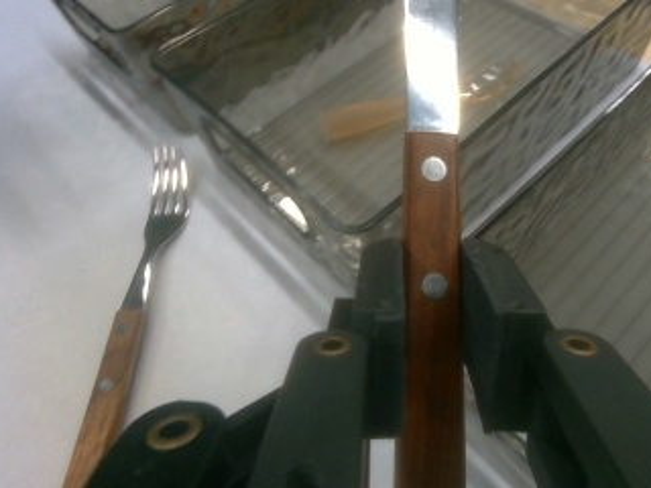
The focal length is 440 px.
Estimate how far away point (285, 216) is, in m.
0.219
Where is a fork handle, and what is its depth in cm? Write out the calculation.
Position in the image: (108, 397)
Endpoints: (92, 395), (127, 406)
Span in pixels = sqrt((127 - 92)^2 + (406 - 395)^2) = 37 px
Real span ≈ 1.6 cm
Distance from the camera = focal length * real span / span in pixels = 440 * 1.6 / 37 = 19.0 cm
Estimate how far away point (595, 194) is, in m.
0.249
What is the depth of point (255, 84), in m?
0.269
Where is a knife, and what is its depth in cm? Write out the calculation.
Position in the image: (430, 446)
Endpoints: (403, 243), (458, 243)
Span in pixels = 458 - 403 = 55 px
Real span ≈ 1.1 cm
Distance from the camera = focal length * real span / span in pixels = 440 * 1.1 / 55 = 8.8 cm
